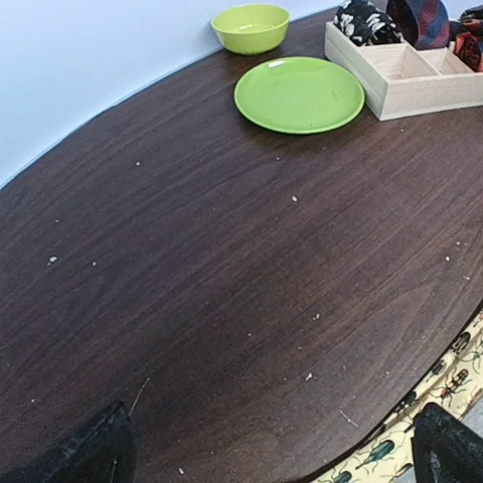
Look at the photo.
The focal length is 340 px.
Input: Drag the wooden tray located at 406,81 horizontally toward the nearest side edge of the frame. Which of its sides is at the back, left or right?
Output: left
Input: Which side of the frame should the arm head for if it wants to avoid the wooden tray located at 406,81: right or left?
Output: left
